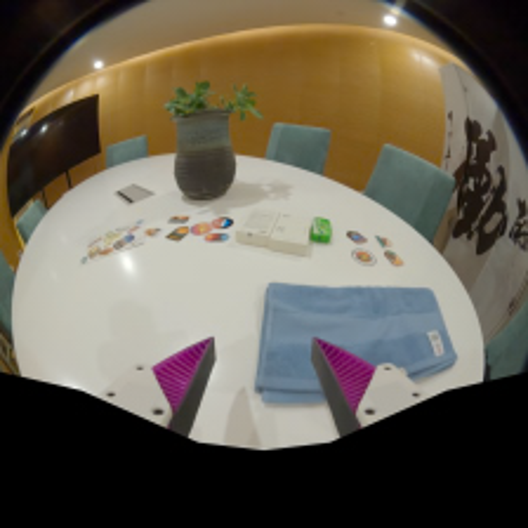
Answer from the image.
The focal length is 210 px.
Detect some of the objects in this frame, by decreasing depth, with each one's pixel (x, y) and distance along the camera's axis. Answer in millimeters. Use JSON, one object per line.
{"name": "teal chair", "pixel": [133, 149], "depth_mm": 1486}
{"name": "teal chair", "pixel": [302, 147], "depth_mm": 1261}
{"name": "teal chair", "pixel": [416, 189], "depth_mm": 765}
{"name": "gray notebook", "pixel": [133, 194], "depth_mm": 705}
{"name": "round sticker", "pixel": [222, 222], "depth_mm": 510}
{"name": "dark ceramic vase", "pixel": [203, 156], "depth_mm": 509}
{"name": "round sticker", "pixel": [199, 229], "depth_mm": 483}
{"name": "green packet", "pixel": [321, 232], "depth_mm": 444}
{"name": "white box", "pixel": [255, 229], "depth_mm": 429}
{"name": "white box", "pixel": [291, 232], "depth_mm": 428}
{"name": "round sticker", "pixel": [361, 255], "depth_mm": 423}
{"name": "green plant", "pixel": [185, 102], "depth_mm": 393}
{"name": "blue towel", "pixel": [401, 326], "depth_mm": 261}

